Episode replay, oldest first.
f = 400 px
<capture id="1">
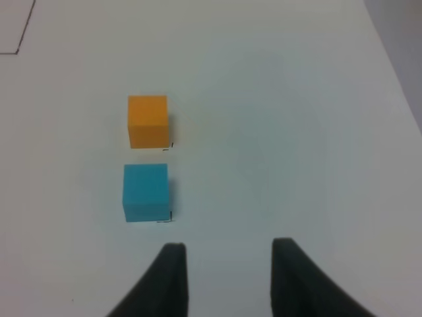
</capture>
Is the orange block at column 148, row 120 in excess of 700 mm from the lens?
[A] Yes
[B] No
[B] No
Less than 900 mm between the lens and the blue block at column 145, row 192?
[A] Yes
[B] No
[A] Yes
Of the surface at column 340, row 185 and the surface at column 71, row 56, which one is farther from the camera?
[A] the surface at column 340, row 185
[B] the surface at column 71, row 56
[B] the surface at column 71, row 56
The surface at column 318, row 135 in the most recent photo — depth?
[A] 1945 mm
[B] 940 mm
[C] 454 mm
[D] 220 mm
[C] 454 mm
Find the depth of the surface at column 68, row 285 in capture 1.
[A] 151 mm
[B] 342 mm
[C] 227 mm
[B] 342 mm
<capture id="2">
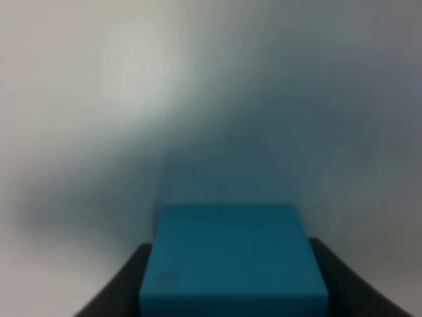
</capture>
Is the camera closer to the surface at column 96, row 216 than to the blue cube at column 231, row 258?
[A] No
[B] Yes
[A] No
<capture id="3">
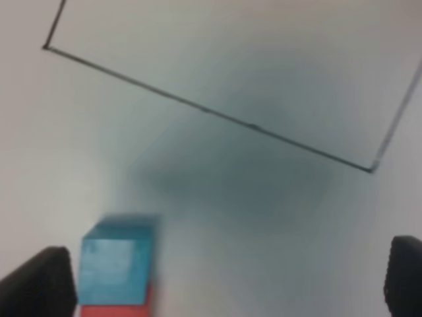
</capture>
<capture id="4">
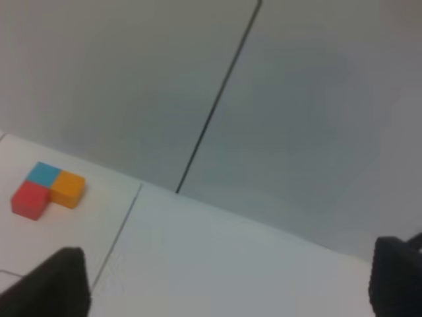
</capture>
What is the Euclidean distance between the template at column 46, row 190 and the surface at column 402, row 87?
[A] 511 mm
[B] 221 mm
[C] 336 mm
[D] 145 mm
[A] 511 mm
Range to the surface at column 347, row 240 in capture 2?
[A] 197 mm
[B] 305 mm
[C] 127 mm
[C] 127 mm
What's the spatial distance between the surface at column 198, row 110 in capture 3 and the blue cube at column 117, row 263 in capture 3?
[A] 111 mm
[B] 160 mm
[A] 111 mm
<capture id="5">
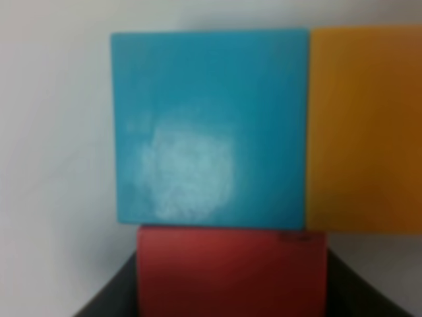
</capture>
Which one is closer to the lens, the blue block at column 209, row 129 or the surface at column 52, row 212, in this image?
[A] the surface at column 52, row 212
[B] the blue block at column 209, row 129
[B] the blue block at column 209, row 129
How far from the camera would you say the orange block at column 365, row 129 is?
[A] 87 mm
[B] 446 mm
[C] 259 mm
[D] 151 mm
[A] 87 mm
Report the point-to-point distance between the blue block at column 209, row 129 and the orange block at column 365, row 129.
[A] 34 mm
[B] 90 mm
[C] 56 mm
[A] 34 mm
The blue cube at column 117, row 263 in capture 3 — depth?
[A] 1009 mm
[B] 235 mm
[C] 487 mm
[B] 235 mm
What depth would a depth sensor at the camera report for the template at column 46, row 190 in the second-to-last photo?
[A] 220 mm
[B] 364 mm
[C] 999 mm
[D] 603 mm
[D] 603 mm
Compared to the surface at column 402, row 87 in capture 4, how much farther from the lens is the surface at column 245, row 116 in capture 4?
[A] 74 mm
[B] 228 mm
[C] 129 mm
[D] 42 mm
[A] 74 mm
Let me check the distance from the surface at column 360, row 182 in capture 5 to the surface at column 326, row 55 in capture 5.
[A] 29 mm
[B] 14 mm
[A] 29 mm
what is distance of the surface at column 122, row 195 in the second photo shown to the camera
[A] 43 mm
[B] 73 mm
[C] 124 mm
[C] 124 mm
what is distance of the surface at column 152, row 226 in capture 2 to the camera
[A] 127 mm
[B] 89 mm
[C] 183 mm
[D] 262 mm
[A] 127 mm
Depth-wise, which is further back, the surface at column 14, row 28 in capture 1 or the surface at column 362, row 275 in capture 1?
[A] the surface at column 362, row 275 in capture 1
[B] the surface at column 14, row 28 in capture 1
[B] the surface at column 14, row 28 in capture 1
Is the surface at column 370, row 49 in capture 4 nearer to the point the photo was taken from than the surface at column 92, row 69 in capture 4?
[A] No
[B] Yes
[B] Yes
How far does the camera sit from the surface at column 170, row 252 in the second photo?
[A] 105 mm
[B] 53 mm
[A] 105 mm
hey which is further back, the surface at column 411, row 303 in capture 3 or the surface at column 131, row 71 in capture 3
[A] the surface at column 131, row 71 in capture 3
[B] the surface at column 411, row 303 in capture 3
[A] the surface at column 131, row 71 in capture 3
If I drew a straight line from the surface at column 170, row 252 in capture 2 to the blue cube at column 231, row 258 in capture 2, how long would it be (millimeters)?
16 mm
